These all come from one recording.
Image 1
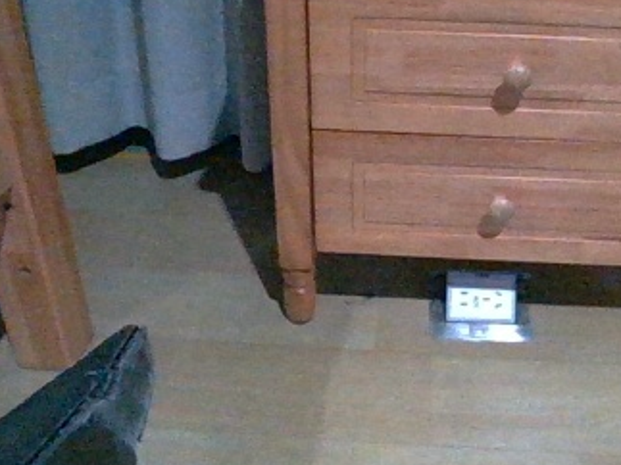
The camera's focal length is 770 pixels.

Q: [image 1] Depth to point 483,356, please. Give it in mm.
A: 829 millimetres.
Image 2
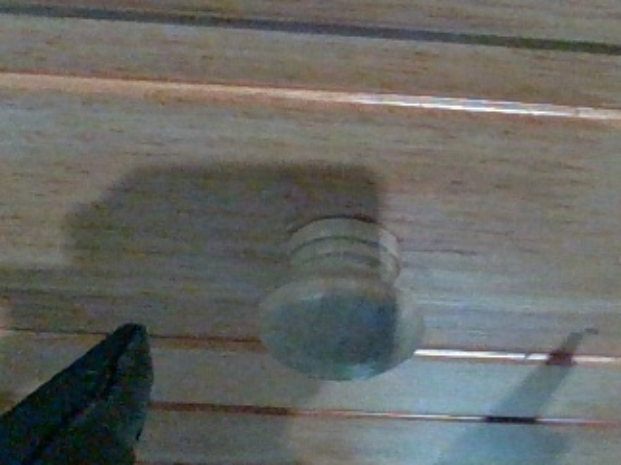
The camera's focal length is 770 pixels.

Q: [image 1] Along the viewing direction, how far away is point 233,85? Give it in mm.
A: 1080 millimetres.
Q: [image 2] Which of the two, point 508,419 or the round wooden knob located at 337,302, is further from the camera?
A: Point 508,419.
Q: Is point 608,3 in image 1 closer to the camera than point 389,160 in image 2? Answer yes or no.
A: No.
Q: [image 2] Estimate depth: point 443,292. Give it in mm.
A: 122 millimetres.
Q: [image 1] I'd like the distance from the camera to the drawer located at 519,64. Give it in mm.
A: 640 millimetres.
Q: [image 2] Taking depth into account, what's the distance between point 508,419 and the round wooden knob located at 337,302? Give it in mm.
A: 83 millimetres.
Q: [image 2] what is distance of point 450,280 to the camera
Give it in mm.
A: 118 millimetres.
